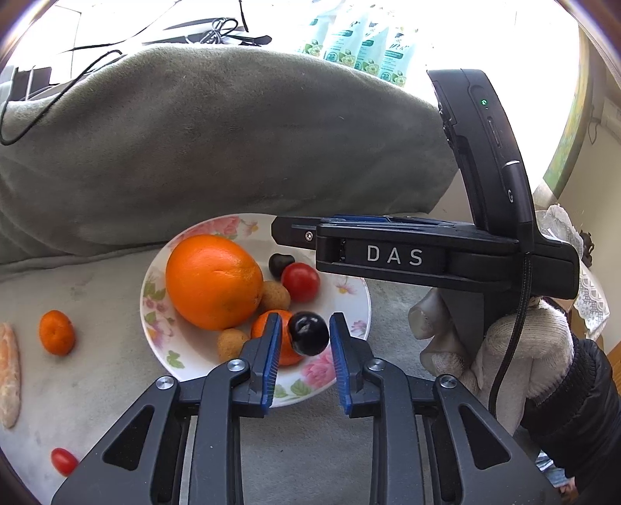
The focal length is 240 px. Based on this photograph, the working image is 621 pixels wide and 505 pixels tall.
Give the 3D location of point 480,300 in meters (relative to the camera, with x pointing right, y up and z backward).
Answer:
(0.071, -0.017, -0.077)

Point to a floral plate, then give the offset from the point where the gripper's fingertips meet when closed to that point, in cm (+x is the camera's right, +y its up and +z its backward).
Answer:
(351, 311), offset (3.6, -0.7, -5.0)

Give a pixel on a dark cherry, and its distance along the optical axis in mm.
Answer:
[280,264], 209 mm

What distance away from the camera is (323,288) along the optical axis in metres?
0.206

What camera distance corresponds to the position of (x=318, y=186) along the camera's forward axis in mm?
268

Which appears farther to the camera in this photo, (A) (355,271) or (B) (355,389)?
(A) (355,271)

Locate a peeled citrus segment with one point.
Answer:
[10,381]

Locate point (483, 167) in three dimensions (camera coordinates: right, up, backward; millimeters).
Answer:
(71, 36, -70)

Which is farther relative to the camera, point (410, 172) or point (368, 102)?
point (410, 172)

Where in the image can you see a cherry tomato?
[64, 461]

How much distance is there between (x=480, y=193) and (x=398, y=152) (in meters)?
0.232

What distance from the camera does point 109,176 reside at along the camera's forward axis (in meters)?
0.139

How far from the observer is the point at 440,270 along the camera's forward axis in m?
0.072

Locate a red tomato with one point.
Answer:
(301, 282)

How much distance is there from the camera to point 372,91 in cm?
19.9

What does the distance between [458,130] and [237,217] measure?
20.2cm

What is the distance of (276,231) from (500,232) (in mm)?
125

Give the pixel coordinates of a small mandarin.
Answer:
[56, 332]

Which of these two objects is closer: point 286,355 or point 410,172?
point 286,355

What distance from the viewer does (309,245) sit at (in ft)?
0.425

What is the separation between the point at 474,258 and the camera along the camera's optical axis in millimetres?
66

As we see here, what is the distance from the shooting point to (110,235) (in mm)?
182

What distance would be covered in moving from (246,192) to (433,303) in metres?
0.198
